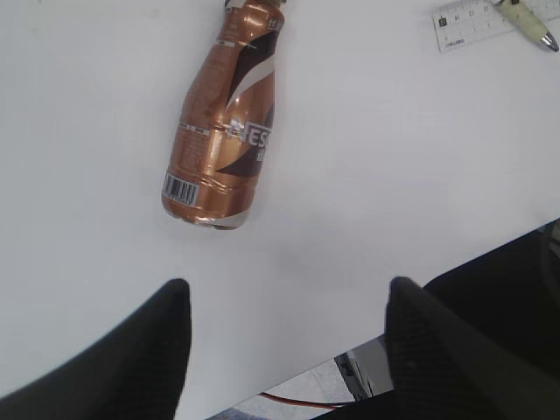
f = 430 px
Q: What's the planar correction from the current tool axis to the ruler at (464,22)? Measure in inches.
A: Go 4.7 in right and 3.0 in up.
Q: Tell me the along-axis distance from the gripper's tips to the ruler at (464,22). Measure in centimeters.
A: Around 21.7 cm to go.
